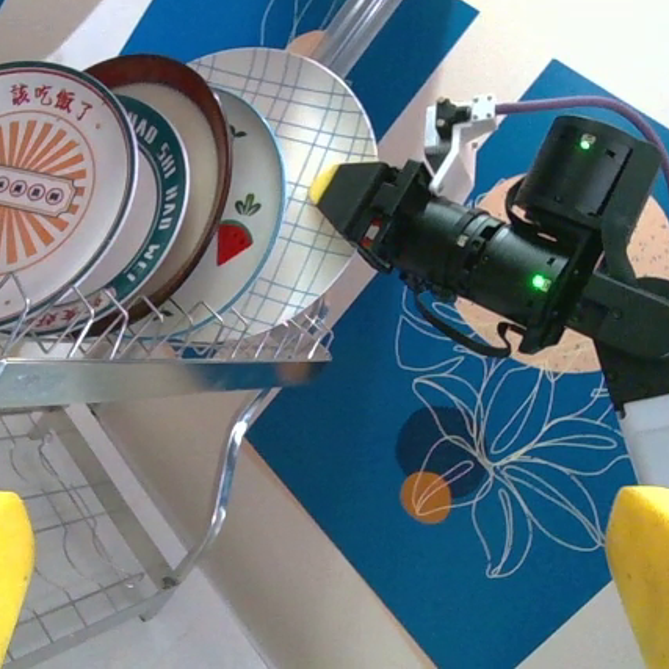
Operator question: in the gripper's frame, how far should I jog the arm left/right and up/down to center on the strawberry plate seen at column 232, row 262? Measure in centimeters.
left 5.8, down 10.1

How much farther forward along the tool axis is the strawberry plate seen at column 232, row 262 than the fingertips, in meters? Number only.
0.340

